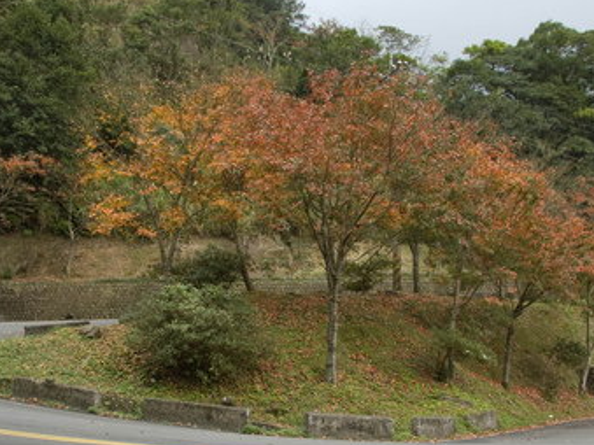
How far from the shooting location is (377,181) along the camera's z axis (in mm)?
16088

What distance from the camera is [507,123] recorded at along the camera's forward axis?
129 ft

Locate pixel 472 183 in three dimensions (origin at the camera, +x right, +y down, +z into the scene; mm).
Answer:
(4744, -1044, 17747)

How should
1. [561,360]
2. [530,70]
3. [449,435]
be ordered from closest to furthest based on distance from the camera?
[449,435] < [561,360] < [530,70]

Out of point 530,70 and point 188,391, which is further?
point 530,70

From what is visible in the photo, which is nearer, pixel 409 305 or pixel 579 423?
pixel 579 423

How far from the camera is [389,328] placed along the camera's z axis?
66.5ft

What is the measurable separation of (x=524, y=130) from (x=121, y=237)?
25215 millimetres

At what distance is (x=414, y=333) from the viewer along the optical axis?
2056cm

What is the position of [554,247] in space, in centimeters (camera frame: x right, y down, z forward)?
(790, 80, 1998)

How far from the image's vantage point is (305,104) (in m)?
16.4

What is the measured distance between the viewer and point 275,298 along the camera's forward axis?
20.2m

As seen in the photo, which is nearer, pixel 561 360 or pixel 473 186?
pixel 473 186

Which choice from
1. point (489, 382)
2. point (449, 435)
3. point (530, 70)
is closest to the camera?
point (449, 435)

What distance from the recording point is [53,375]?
14019 mm

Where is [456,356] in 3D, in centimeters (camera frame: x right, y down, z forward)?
(496, 418, 1994)

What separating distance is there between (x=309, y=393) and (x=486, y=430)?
421cm

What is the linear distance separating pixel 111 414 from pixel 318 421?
389 cm

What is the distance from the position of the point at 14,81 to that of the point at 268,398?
2549 centimetres

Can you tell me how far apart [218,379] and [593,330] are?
25238 mm

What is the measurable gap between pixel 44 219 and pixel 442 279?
74.5 ft

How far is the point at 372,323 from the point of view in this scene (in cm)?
2019

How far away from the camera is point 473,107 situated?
126 feet
